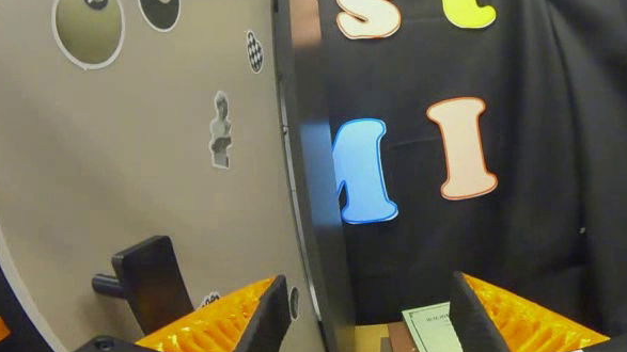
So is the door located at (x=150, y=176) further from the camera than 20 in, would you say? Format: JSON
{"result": false}
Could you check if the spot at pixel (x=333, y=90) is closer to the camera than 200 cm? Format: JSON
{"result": true}
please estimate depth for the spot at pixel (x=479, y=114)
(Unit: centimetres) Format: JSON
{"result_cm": 83.0}
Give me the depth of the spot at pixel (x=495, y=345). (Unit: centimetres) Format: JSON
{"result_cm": 8.5}
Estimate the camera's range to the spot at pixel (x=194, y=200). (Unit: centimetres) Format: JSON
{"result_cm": 20.7}
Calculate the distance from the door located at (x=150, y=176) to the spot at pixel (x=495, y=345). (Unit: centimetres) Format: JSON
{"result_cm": 17.3}
